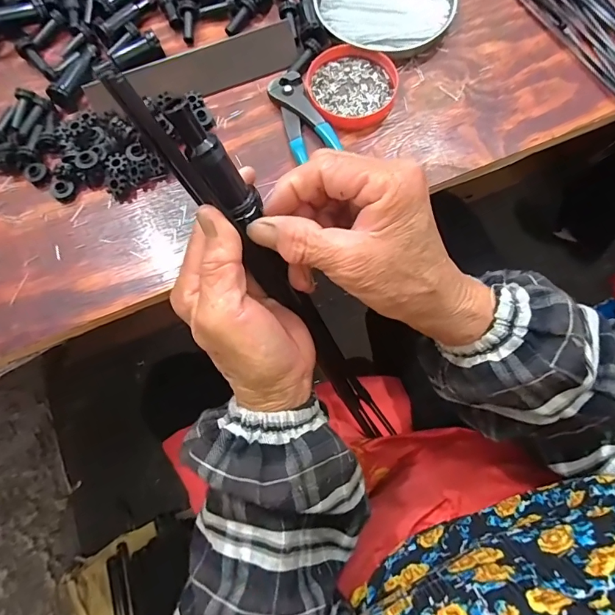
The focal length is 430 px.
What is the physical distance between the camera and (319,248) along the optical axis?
0.22 metres

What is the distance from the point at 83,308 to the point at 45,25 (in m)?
0.29

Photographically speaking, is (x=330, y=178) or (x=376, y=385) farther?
(x=376, y=385)

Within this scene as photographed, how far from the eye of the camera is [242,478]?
0.781 feet

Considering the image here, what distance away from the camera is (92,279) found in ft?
1.17

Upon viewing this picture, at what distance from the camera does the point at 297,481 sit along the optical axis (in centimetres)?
24.4

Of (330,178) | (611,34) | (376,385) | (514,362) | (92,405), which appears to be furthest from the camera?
(92,405)

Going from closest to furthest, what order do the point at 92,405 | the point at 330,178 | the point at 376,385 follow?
the point at 330,178 → the point at 376,385 → the point at 92,405

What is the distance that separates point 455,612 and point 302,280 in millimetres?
187

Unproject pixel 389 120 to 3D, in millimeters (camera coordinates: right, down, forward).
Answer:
(75, -169, 378)

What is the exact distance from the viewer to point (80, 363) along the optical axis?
1.17 m

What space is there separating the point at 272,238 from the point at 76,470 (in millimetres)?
1167

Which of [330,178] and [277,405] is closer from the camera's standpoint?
[330,178]

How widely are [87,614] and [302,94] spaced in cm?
109.2

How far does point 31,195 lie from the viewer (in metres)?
0.38

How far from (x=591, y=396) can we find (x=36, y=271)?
1.350 ft

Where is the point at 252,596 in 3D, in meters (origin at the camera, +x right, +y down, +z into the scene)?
(-0.029, 0.156, 0.246)

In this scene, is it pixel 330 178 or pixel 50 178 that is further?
pixel 50 178

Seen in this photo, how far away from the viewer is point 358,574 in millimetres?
336

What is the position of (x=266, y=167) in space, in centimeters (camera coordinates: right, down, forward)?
(-3.5, -12.2, 37.0)

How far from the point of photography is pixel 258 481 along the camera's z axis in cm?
23.9

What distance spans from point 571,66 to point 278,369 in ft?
1.31

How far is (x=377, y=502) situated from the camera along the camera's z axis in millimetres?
375
